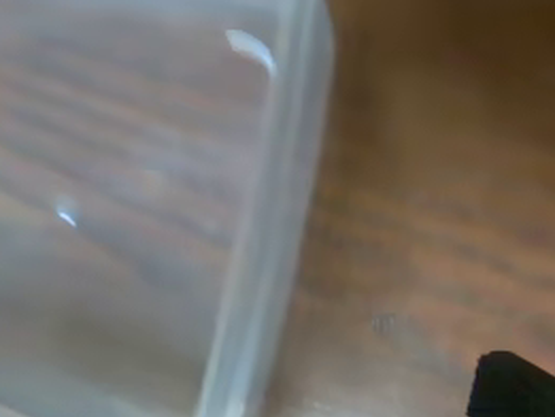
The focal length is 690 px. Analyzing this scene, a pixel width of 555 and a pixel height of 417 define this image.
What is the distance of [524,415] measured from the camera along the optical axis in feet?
0.29

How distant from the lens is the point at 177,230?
0.24m

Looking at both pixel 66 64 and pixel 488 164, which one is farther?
pixel 66 64

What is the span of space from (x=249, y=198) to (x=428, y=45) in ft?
0.24

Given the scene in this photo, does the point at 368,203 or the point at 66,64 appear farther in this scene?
the point at 66,64

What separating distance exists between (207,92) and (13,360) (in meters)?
0.12

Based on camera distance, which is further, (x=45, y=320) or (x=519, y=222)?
(x=45, y=320)

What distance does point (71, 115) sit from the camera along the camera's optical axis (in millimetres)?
249

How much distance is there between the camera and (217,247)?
0.770 feet

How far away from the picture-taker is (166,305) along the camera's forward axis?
237 mm

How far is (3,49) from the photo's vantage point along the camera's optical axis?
0.26 m

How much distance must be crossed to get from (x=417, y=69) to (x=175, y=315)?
0.11 metres

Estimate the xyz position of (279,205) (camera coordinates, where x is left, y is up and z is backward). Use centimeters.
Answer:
(0.0, 0.1, -23.1)

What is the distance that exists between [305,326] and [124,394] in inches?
2.68

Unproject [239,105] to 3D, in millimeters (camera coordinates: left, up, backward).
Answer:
(13, 35, -236)

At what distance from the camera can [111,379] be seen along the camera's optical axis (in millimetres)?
240

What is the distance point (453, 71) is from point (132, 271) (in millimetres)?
125

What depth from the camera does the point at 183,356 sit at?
235mm

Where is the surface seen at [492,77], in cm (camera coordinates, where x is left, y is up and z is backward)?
(-6.4, 4.0, -22.0)

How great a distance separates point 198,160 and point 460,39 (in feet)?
0.30

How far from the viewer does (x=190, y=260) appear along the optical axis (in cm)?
23.6
